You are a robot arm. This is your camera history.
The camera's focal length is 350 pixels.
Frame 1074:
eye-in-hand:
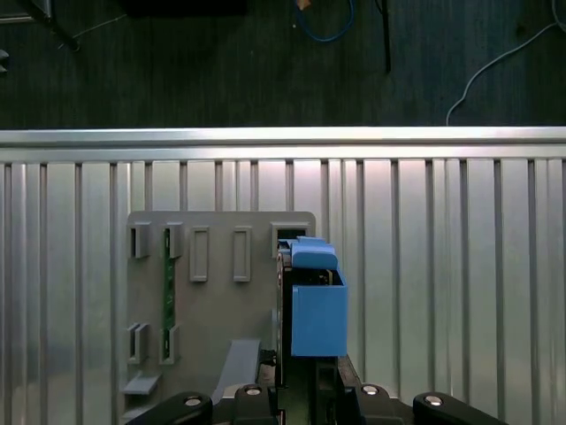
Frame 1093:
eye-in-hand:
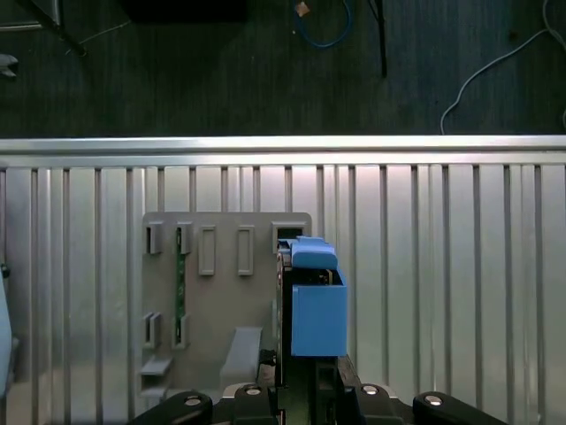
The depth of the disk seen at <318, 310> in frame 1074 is 0.12 m.
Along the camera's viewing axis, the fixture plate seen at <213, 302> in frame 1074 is 0.38 m out.
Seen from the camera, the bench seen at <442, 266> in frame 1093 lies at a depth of 0.44 m.
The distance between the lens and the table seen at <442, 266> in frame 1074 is 0.39 m.
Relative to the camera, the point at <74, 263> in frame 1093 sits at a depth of 0.43 m.
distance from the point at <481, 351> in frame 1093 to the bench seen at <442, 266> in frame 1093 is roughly 0.12 m
